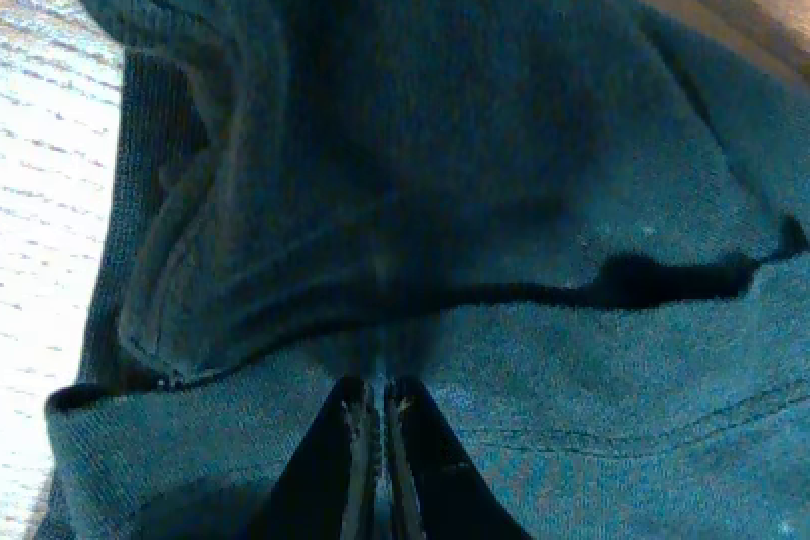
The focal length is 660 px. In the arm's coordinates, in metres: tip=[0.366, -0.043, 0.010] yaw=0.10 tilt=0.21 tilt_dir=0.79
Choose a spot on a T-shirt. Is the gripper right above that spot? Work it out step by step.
T-shirt: pixel (471, 187)
Spot straight below the gripper: (365, 370)
Gap right in the picture: about 0.016 m
Gap up in the picture: about 0.030 m
Picture right, in the arm's axes = (cos(yaw), sin(yaw)) = (cos(0.10), sin(0.10)) = (0.995, 0.100)
Picture up, in the arm's axes = (-sin(yaw), cos(yaw)) = (-0.100, 0.995)
Move = gap right * picture right + gap up * picture up = 0.016 * (0.995, 0.100) + 0.030 * (-0.100, 0.995) = (0.013, 0.031) m
Target = tip + move = (0.366, -0.043) + (0.013, 0.031) = (0.379, -0.012) m
Length of the move = sqrt(0.013^2 + 0.031^2) = 0.034 m
Lined up (within 0.02 m)? 0.034 >= 0.02, so no
